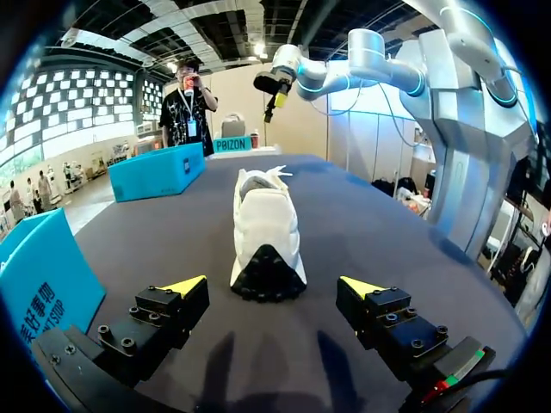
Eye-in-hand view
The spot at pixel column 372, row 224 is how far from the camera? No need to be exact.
About 336 millimeters.
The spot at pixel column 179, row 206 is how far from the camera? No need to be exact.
About 444 millimeters.
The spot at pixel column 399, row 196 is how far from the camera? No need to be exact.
About 2067 millimeters.
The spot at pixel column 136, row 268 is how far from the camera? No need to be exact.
About 222 millimeters.
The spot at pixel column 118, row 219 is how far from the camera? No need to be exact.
About 374 millimeters.
